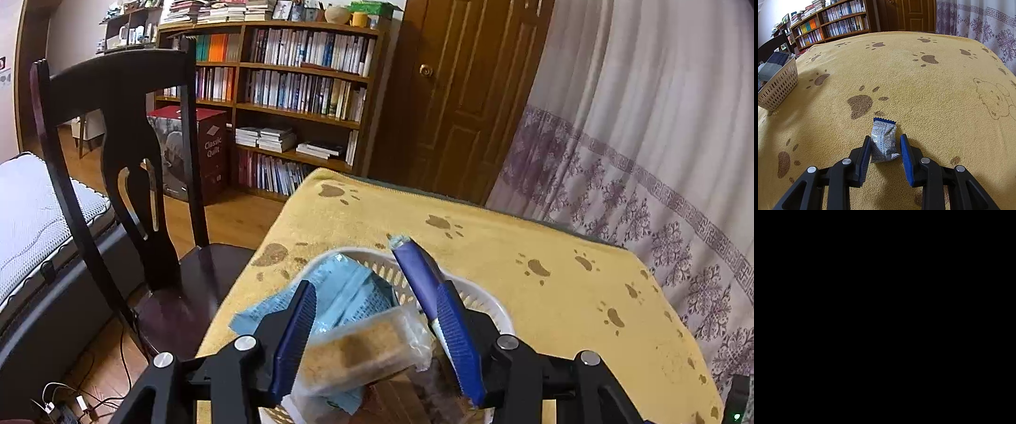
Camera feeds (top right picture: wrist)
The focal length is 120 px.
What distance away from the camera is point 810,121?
15.3 cm

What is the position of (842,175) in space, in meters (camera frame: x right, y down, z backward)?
(-0.028, 0.044, -0.060)

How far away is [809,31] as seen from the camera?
1402 mm

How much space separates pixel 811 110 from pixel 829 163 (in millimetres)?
102

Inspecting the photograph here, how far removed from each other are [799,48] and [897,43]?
2.396 m

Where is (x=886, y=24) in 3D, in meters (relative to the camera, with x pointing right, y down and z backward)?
(-0.010, -1.119, -1.370)

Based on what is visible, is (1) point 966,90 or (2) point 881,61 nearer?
(1) point 966,90

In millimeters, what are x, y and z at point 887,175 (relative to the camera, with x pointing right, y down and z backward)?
(1, 67, -99)

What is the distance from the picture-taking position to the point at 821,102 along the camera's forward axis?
0.179m

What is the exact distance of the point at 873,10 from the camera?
3.918ft

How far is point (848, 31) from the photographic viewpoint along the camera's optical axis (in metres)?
1.392

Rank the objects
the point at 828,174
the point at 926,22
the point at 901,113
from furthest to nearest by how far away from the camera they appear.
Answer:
the point at 926,22
the point at 901,113
the point at 828,174

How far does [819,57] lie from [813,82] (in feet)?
0.510

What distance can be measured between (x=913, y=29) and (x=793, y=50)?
2231 millimetres

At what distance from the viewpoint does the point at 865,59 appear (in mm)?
258

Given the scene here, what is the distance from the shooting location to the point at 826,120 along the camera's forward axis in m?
0.152

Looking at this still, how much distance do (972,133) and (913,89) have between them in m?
0.106

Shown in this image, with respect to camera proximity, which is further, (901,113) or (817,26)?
(817,26)

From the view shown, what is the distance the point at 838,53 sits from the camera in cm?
31.6

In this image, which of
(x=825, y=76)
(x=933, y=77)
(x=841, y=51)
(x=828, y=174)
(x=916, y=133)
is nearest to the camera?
(x=828, y=174)

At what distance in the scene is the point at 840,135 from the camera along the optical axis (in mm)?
135

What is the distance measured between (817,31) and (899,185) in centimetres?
216.3

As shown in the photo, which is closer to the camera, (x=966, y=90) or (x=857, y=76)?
(x=966, y=90)
